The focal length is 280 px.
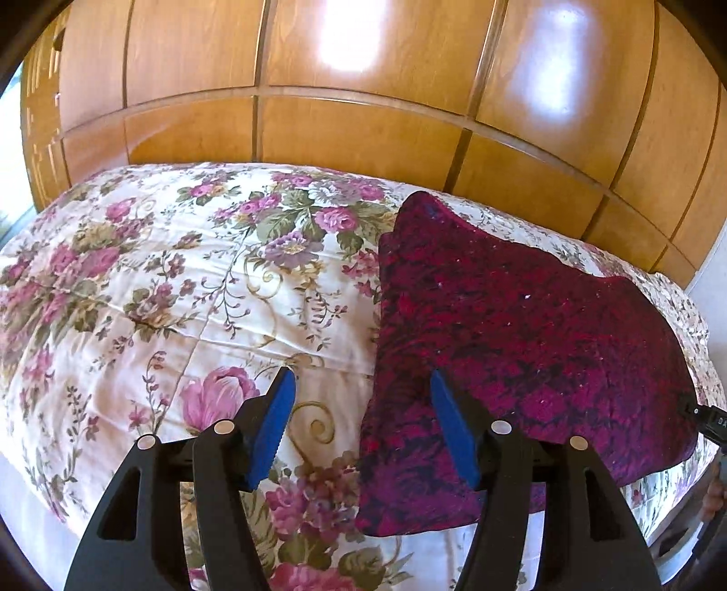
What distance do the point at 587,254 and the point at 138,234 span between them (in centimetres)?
74.0

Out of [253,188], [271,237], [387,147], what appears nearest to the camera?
[271,237]

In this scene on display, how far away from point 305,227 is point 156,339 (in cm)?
19.5

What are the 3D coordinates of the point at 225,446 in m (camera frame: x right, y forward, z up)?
(-0.038, 0.063, -0.041)

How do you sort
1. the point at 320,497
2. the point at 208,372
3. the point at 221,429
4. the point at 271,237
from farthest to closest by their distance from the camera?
the point at 271,237
the point at 208,372
the point at 320,497
the point at 221,429

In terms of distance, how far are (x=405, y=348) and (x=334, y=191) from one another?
0.284 meters

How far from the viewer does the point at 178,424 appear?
130mm

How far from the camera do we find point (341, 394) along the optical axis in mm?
173

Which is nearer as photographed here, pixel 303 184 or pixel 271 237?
pixel 271 237

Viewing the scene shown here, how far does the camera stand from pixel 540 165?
0.420m

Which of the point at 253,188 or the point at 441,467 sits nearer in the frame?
the point at 441,467

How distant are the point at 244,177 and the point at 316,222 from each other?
16.1cm

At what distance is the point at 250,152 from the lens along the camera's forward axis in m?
0.462

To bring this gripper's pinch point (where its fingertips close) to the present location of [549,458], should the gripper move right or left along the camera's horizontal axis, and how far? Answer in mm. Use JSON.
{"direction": "right", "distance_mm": 56}

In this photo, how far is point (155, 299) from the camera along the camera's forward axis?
193 millimetres

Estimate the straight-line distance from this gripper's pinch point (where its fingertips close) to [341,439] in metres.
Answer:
0.055

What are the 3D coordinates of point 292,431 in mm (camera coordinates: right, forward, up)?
(-42, 148, -78)

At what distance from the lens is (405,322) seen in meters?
0.148

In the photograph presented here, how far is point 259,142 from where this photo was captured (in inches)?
17.67

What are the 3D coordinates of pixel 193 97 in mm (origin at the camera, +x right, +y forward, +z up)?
(-336, 364, 400)

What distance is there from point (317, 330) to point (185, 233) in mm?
200

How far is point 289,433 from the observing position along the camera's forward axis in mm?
147

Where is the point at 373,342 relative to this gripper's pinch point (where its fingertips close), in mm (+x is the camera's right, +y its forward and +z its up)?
(8, 77, 2)

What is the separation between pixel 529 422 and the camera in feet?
0.371

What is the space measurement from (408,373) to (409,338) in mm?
21

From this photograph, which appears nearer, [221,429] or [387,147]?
[221,429]

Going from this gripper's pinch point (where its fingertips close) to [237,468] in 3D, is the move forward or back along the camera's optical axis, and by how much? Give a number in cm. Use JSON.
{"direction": "back", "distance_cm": 7.1}
